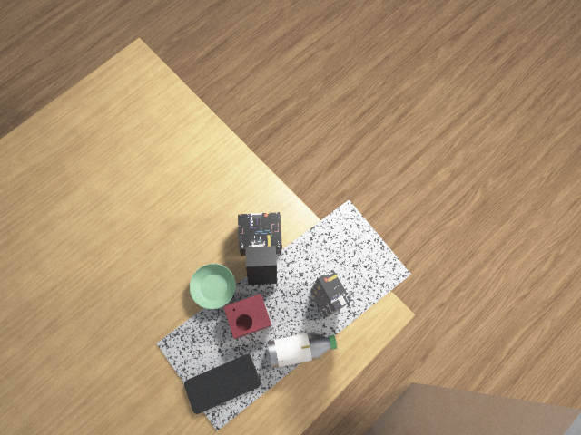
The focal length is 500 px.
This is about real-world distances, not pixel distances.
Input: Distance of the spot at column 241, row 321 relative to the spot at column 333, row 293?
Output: 25.7 cm
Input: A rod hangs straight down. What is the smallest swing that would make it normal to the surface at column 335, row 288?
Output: 0 deg
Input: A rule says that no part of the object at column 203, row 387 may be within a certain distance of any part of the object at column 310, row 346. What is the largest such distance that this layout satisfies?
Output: 3.5 cm
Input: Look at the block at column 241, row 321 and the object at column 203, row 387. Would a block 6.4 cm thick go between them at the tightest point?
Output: no
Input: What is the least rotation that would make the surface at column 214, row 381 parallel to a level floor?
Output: 0 deg
